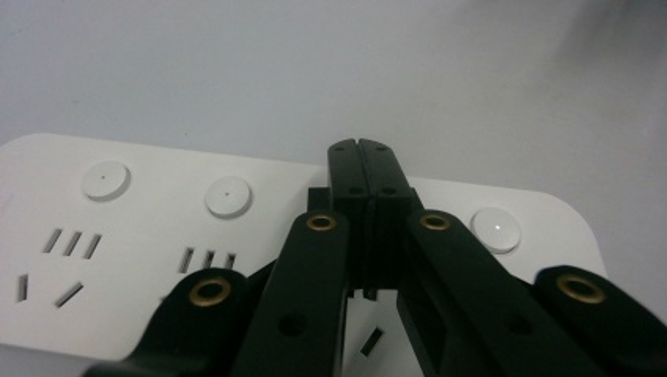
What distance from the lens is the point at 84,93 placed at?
0.178 m

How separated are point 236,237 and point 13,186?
79 millimetres

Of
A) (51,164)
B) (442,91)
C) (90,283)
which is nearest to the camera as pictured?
(90,283)

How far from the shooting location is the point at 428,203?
0.363 feet

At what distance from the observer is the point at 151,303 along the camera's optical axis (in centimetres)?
9.4

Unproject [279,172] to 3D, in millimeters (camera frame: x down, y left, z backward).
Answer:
(-6, 19, -117)

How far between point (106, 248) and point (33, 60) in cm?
16.2

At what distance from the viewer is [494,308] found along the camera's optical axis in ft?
0.165

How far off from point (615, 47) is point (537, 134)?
0.093 m

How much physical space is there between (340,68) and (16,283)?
6.34 inches

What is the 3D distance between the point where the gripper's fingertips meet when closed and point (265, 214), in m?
0.029

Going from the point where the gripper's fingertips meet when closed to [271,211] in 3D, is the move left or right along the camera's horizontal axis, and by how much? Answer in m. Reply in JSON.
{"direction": "left", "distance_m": 0.025}

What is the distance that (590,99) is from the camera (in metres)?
0.177

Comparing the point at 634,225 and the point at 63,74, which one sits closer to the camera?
the point at 634,225

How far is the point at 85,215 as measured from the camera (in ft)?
0.354

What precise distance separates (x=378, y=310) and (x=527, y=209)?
2.39 inches

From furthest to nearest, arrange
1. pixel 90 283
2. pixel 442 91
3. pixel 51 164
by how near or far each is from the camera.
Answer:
pixel 442 91 → pixel 51 164 → pixel 90 283

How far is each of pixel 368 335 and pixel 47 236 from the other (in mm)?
101

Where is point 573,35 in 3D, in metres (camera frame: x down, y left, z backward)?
(-0.093, -0.145, -0.205)

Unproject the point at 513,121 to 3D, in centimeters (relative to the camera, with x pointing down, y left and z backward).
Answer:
(-3.3, -8.9, -16.9)

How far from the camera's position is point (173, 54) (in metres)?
0.194

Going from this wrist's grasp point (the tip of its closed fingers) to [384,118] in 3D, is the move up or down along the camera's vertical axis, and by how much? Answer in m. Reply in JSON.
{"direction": "up", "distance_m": 0.030}

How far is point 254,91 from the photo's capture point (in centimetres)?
17.9

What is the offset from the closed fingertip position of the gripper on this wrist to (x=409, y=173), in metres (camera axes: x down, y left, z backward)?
(-0.002, -0.029, -0.044)

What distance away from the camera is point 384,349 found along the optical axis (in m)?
0.088

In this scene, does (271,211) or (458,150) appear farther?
(458,150)

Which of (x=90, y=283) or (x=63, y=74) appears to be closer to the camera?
(x=90, y=283)
